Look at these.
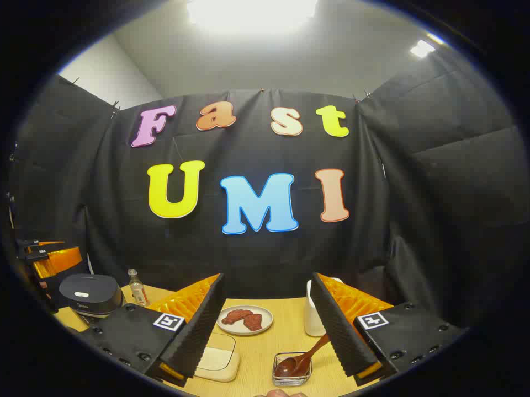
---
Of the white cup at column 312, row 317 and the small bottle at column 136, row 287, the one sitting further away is the small bottle.
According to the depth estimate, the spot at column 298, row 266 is 77 cm from the camera.
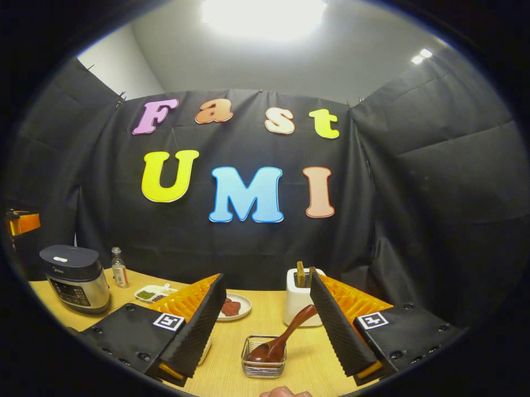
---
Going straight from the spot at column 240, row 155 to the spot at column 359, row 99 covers 113 cm.
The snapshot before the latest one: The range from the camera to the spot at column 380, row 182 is 81 cm.
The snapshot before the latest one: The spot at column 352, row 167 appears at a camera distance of 88 cm.
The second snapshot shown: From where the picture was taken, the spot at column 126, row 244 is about 69 cm away.
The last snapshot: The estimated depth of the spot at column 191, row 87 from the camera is 178 cm.
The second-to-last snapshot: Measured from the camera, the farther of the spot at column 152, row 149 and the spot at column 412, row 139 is the spot at column 152, row 149.
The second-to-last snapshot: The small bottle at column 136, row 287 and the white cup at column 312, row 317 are 65 cm apart.
